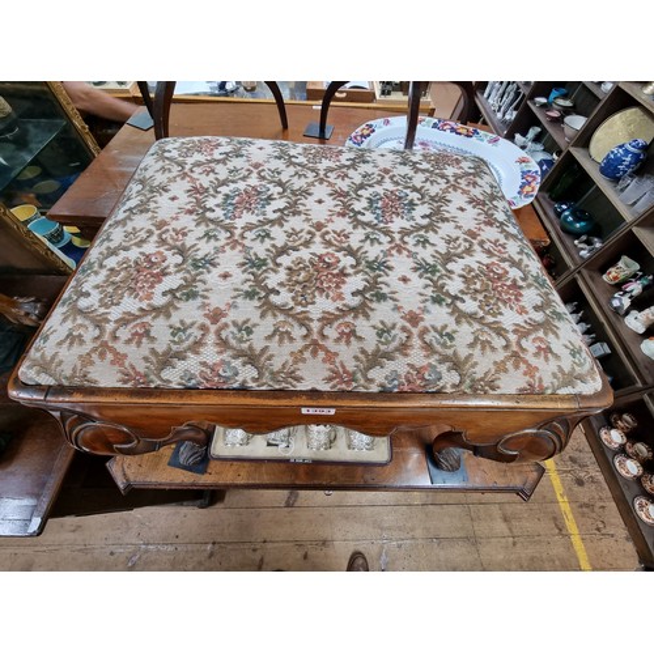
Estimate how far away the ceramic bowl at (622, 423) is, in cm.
120.0
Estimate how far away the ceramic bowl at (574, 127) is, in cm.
152.2
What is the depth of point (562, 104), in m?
1.632
